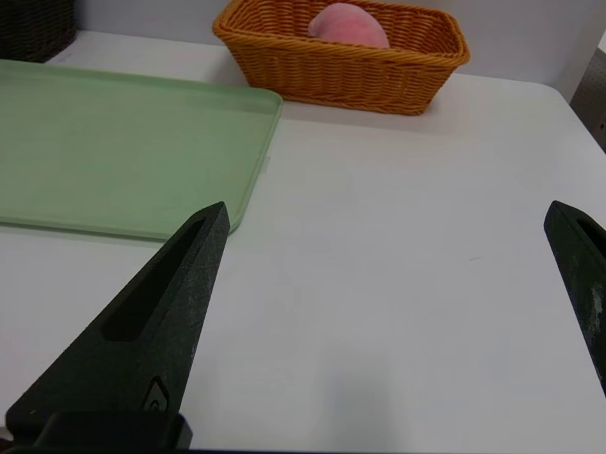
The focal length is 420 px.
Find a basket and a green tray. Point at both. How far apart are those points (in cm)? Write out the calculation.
Basket: at (322, 72), depth ~ 47.4 cm
Green tray: at (88, 151), depth ~ 39.9 cm
Difference across the image ~ 24.5 cm
Depth difference = 47.4 - 39.9 = 7.5 cm
Straight-line distance = sqrt(difference across the image**2 + depth difference**2) = sqrt(24.5**2 + 7.5**2) = 25.6 cm
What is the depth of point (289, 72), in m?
0.48
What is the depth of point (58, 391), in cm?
6.2
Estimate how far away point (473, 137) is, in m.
0.50
